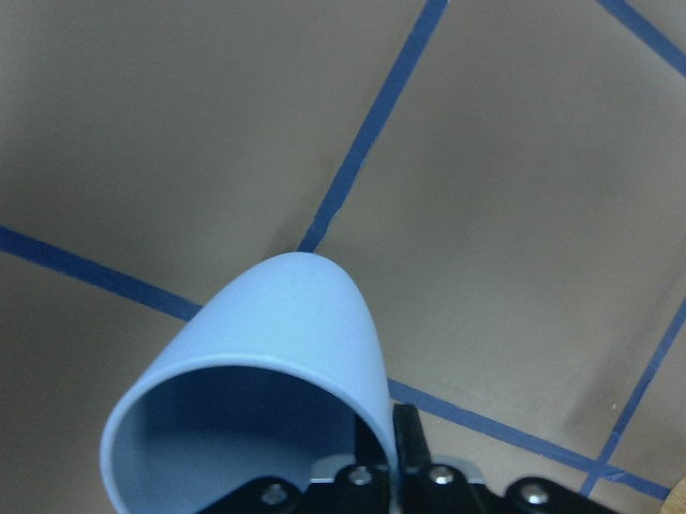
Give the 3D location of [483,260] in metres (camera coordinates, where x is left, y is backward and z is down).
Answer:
(-0.076, -0.272, 0.001)

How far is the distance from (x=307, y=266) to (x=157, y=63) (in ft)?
0.353

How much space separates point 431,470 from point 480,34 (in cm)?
21.2

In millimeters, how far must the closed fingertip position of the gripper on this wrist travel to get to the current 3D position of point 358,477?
50

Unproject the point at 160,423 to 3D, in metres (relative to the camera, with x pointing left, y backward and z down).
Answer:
(0.061, -0.163, 0.054)

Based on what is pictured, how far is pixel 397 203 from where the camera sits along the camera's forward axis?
25.2 cm

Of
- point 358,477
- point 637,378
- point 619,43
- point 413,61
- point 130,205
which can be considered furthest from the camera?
point 637,378

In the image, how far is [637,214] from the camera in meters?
0.294

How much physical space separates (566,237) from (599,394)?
4.30 inches

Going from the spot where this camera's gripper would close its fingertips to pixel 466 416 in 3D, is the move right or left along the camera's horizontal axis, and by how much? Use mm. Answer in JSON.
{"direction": "right", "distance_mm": 58}

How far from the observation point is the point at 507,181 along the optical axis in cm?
26.6

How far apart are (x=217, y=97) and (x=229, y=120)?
0.035 feet

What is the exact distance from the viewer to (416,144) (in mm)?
248

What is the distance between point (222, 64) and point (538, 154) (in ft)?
0.552

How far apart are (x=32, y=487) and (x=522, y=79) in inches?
12.27

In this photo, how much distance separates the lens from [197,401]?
7.20 inches

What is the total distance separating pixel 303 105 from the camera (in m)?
0.230

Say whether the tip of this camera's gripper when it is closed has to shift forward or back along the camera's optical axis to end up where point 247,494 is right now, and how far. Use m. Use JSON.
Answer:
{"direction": "back", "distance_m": 0.055}

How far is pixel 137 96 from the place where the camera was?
0.690 feet

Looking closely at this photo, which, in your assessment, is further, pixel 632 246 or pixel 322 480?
pixel 632 246

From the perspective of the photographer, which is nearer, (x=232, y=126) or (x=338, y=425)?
(x=338, y=425)

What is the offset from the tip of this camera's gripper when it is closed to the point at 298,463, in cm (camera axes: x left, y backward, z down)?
(3.0, -2.4, 1.8)

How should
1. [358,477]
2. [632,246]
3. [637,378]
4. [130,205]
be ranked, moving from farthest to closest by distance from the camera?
[637,378] → [632,246] → [130,205] → [358,477]

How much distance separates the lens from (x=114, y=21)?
203mm

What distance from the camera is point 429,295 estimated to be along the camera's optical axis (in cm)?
26.8

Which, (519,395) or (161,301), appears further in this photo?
(519,395)

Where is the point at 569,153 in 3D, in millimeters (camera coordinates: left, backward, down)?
(-123, -273, -58)
